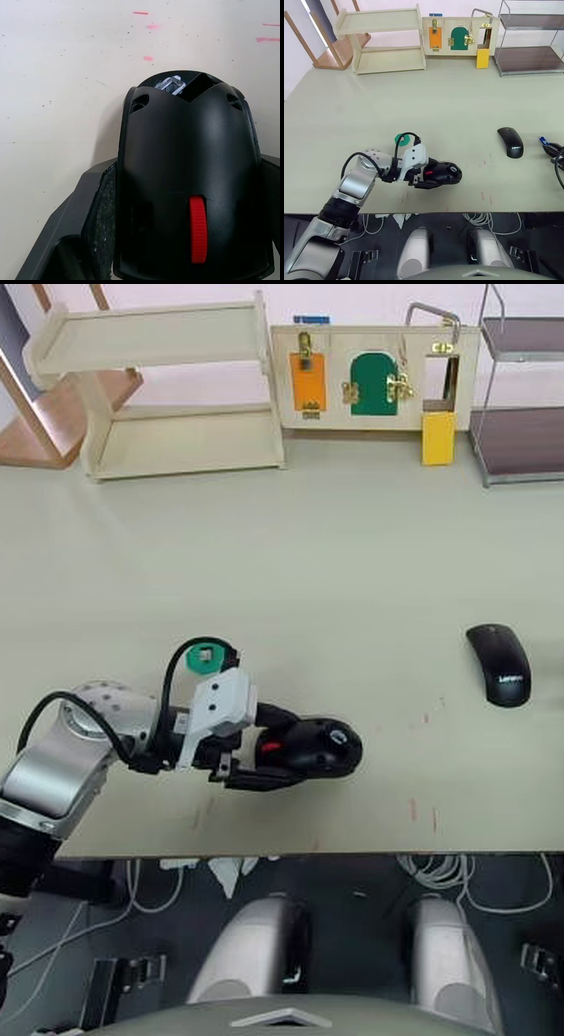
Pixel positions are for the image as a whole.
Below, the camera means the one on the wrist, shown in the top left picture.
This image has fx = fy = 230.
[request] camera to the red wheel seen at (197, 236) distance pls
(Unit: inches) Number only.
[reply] 2.7
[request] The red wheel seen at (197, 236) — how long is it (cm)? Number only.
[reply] 2.0
